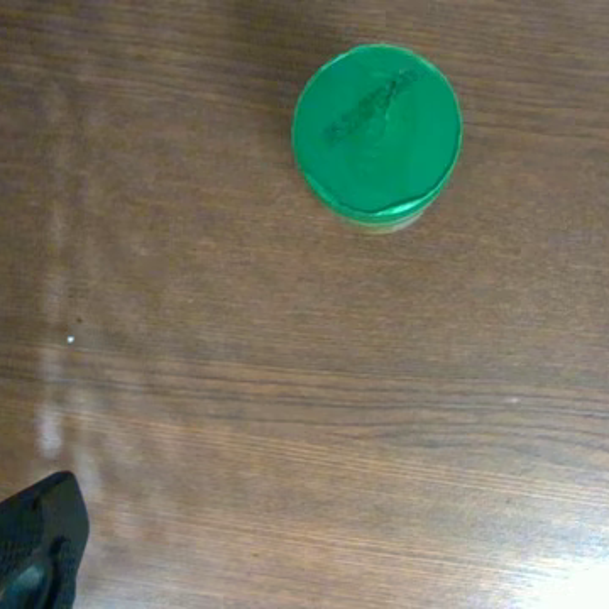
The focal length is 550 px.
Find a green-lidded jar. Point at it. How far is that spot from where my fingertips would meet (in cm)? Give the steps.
Where the fingertips would meet: pixel (353, 499), depth ≈ 9.5 cm
Green-lidded jar: pixel (376, 129), depth ≈ 21.1 cm
Forward = object depth - fingertip depth = 21.1 - 9.5 = 11.6 cm
Right of the fingertips ≈ 0.8 cm
Down from the fingertips ≈ -10.1 cm
Distance = sqrt(forward^2 + right^2 + down^2) = sqrt(11.6^2 + 0.8^2 + (-10.1)^2) = 15.4 cm
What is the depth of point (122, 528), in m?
0.31
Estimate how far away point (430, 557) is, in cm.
30.5
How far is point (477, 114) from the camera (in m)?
0.29
